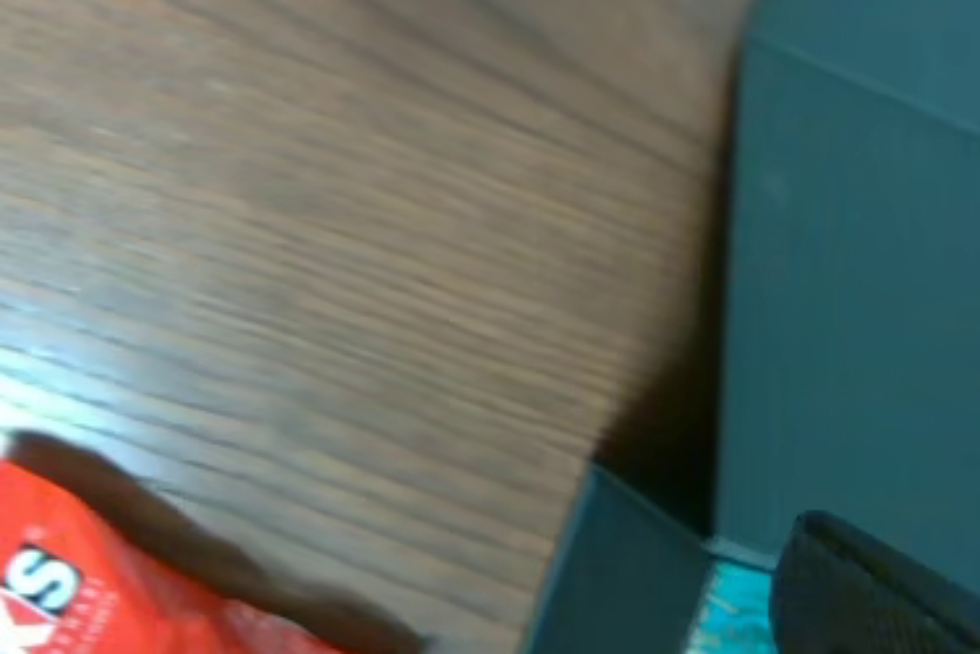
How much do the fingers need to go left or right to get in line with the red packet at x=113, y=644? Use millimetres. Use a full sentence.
Lining my fingers up with the red packet at x=113, y=644 takes a sideways move of 78 mm left.

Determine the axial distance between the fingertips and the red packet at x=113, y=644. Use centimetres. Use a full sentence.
Along the tool axis, the red packet at x=113, y=644 sits beyond the tool tip by 10.6 cm.

